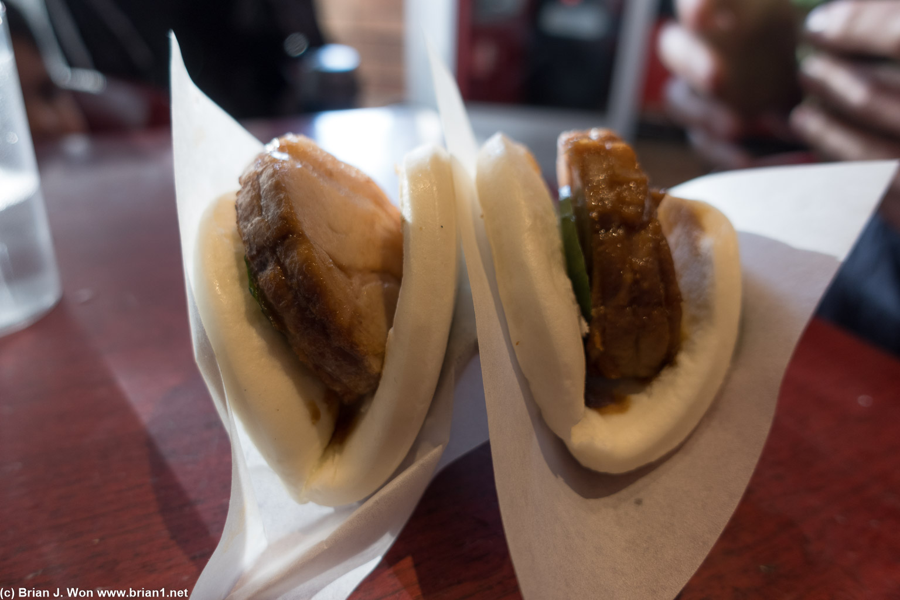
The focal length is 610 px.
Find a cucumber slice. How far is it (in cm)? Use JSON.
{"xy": [574, 254], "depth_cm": 15.3}
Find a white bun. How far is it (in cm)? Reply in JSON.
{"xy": [296, 391], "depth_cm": 14.5}
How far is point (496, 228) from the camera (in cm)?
14.9
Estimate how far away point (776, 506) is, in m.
0.169
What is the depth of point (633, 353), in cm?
15.6
